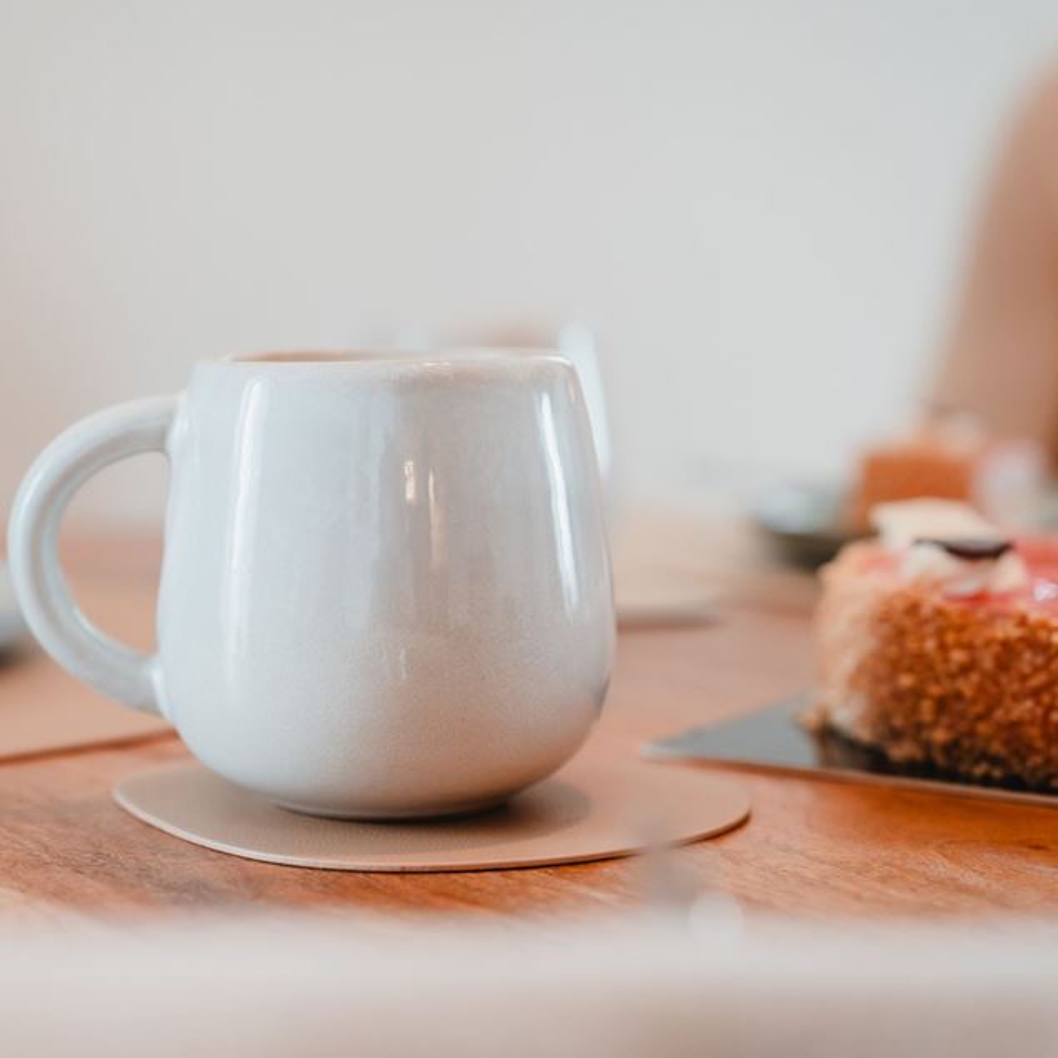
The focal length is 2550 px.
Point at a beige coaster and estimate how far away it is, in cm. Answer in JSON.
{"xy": [459, 843], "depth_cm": 46.2}
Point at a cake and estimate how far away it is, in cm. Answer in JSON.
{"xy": [948, 472], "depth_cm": 99.6}
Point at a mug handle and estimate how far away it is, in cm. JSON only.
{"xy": [44, 547], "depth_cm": 48.7}
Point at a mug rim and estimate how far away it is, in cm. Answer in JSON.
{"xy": [394, 359], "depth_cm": 46.2}
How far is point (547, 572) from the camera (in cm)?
46.6
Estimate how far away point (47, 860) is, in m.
0.46
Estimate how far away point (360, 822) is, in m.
0.47
